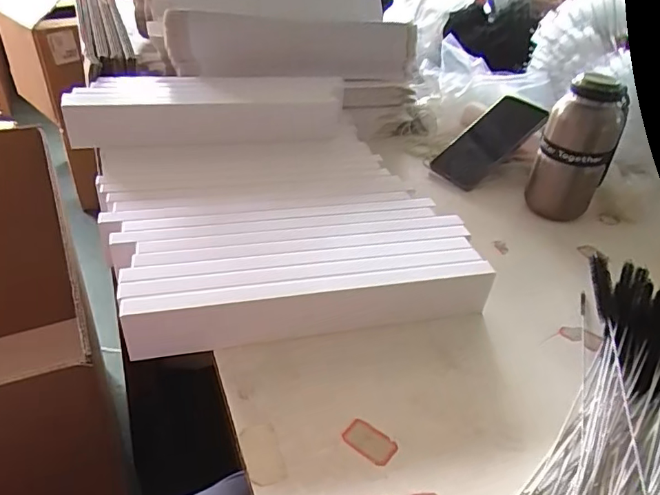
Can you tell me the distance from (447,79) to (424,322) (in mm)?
476

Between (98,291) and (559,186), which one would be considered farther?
(98,291)

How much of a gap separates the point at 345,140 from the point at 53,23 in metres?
1.157

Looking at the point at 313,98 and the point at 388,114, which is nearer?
the point at 313,98

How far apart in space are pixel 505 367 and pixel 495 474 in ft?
0.334

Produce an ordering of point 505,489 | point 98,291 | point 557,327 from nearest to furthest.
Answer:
point 505,489, point 557,327, point 98,291

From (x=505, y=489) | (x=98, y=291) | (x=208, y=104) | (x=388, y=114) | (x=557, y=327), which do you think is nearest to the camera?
(x=505, y=489)

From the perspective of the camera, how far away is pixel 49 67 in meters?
1.988

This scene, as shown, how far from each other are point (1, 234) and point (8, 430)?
0.672 meters

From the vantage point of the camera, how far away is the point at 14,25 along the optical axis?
6.171 ft

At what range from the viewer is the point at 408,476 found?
342mm

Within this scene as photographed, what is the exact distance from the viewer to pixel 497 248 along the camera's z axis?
1.834ft

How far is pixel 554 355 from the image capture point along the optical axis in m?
0.436

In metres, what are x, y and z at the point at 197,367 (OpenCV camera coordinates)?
(-0.250, 0.227, 0.966)

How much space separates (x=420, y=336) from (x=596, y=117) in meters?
0.323

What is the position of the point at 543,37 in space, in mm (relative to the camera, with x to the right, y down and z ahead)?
(318, -312, 762)

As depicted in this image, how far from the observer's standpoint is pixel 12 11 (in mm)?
1800

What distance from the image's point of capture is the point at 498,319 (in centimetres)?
47.3

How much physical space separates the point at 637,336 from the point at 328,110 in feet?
1.349

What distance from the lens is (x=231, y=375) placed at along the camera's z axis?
401mm

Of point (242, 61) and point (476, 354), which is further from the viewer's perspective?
point (242, 61)

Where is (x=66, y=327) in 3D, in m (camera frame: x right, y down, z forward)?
(-0.578, 0.176, 1.122)

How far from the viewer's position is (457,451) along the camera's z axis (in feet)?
1.187
